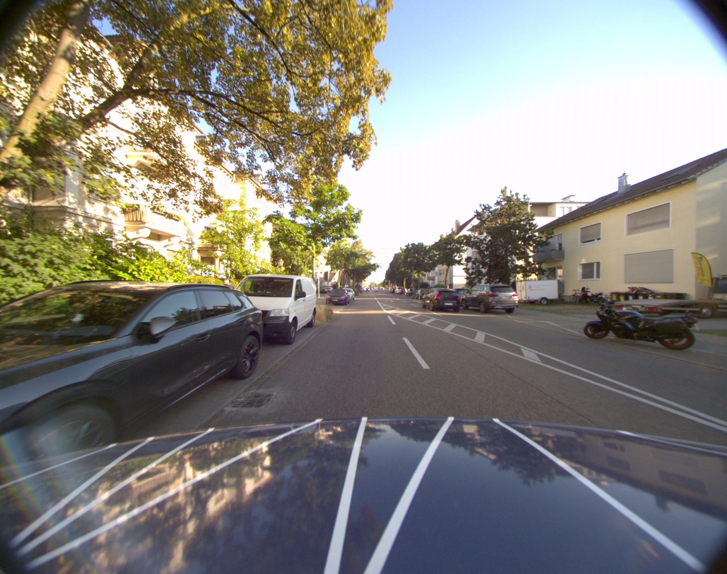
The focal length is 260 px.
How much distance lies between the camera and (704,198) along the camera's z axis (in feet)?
47.7

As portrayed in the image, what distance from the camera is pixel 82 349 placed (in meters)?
2.22

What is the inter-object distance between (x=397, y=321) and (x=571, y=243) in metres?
21.7

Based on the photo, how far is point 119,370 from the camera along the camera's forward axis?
85.9 inches

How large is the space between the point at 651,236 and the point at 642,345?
15906mm

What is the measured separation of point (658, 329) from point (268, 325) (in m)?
9.68

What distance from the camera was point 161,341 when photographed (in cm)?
251

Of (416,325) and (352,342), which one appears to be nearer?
(352,342)

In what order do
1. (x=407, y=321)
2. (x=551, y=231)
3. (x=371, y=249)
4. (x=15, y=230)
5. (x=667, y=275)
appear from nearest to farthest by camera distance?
(x=15, y=230) < (x=407, y=321) < (x=667, y=275) < (x=551, y=231) < (x=371, y=249)

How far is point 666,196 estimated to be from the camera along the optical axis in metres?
16.0

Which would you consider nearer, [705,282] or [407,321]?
[407,321]

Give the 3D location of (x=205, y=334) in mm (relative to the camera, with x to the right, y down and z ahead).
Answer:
(-2099, 593, 3366)

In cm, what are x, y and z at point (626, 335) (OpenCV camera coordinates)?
(734, 129, 717)

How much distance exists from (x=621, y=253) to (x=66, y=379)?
89.3 feet

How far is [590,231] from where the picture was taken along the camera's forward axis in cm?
2162

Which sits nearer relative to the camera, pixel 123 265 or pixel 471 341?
pixel 471 341

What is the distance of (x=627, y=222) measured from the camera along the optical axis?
60.5ft

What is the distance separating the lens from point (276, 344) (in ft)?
20.5

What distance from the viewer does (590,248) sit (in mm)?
21421

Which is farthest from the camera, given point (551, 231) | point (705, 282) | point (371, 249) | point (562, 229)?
point (371, 249)

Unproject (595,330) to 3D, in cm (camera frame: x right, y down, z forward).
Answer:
(691, 121, 766)

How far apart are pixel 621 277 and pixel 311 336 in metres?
23.2

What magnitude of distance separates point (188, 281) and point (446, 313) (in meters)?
13.9
